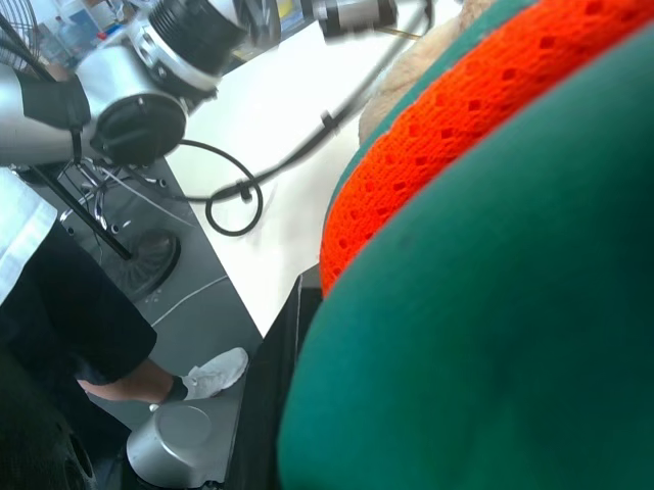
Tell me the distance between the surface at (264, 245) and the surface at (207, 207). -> The actual distance between the surface at (264, 245) and the surface at (207, 207) is close to 0.100 m.
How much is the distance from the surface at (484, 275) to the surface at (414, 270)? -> The surface at (484, 275) and the surface at (414, 270) sit about 0.011 m from each other.
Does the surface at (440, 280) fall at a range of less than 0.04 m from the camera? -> nope
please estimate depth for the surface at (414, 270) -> Along the camera's viewing axis, the surface at (414, 270) is 0.062 m out.
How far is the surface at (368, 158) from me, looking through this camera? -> Measured from the camera, the surface at (368, 158) is 0.068 m away.
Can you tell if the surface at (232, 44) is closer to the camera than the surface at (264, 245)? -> yep
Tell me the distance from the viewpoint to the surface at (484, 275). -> The surface at (484, 275) sits 0.061 m from the camera.
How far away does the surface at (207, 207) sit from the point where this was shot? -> The z-distance from the camera to the surface at (207, 207) is 0.416 m.
